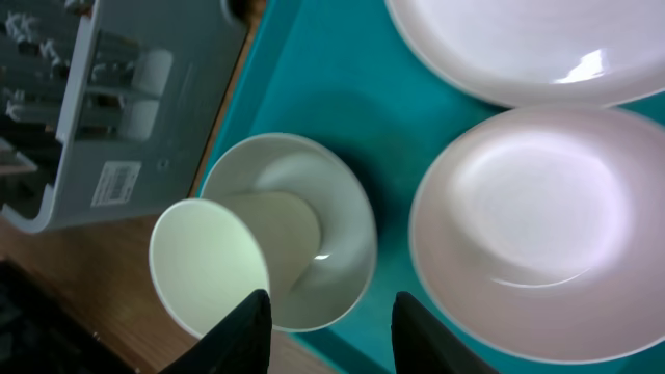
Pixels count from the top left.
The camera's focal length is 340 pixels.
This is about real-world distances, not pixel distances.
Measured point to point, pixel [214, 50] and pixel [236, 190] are 0.097 m apart.
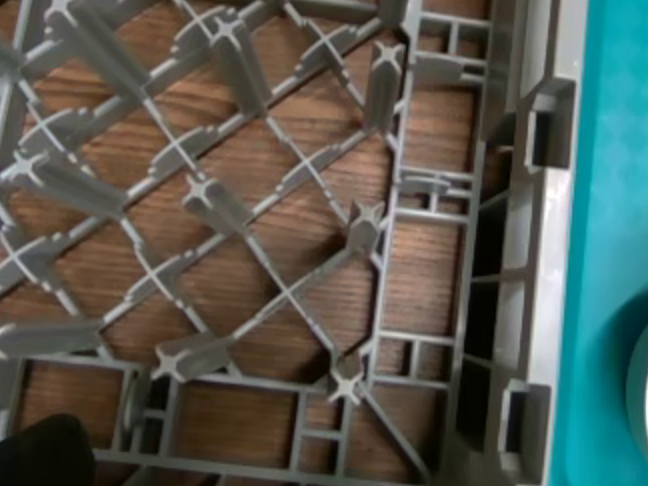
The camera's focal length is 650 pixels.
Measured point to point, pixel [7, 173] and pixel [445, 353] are 0.196 m apart.
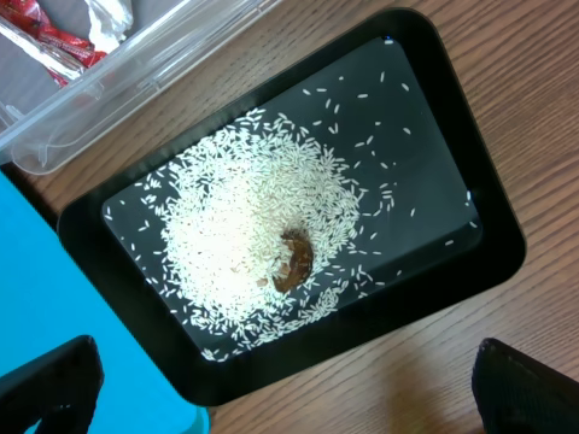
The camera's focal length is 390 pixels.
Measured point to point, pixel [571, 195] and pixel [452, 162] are 0.092 m apart.
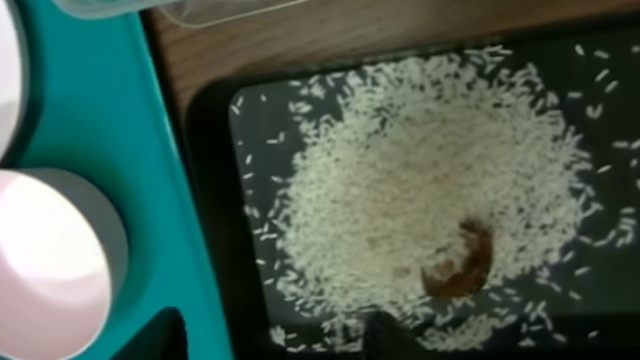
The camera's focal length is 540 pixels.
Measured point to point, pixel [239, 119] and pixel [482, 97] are 0.129 m apart.
